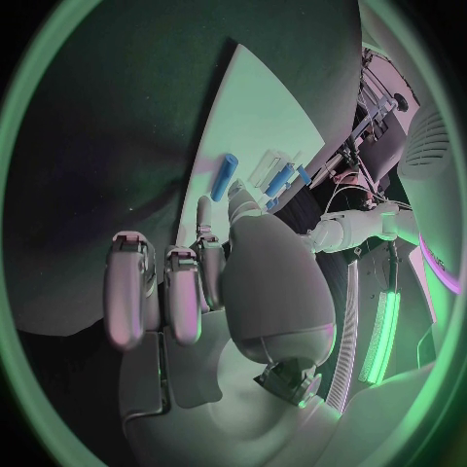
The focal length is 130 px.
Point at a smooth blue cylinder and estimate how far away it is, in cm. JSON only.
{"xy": [231, 162], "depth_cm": 11.7}
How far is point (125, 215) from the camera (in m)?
0.102
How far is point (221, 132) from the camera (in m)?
0.099
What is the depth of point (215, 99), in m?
0.074
